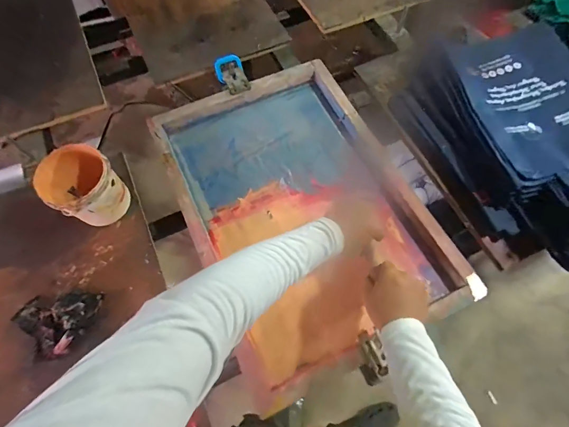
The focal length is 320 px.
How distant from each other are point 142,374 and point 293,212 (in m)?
0.471

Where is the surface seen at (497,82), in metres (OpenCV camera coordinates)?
(0.512, -0.315, 0.770)

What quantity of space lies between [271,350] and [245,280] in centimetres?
24.5

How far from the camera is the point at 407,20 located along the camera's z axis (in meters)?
0.957

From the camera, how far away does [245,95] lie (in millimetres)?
792

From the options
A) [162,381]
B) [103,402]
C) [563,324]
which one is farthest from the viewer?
[563,324]

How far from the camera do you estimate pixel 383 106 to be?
2.739ft

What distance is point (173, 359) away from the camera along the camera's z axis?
0.273 metres

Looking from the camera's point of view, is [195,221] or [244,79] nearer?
[195,221]

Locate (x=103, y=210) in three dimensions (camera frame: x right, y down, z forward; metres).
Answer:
(-0.366, -0.006, 0.650)

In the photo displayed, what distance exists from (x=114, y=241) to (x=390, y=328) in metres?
0.556

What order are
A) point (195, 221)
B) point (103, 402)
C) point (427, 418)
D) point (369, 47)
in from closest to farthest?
point (103, 402)
point (427, 418)
point (195, 221)
point (369, 47)

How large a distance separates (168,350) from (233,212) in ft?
1.420

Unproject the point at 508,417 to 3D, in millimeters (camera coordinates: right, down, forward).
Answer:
(925, 840, 1322)

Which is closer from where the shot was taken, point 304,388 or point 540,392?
point 304,388

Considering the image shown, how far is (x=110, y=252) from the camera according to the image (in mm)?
654

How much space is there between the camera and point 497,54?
2.619 ft

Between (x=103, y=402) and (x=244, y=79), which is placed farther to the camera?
(x=244, y=79)

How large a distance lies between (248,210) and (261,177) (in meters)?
0.086

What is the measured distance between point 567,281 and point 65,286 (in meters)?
1.914

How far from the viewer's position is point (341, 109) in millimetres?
777

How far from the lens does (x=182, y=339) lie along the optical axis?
288 millimetres

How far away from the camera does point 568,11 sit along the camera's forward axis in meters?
0.842
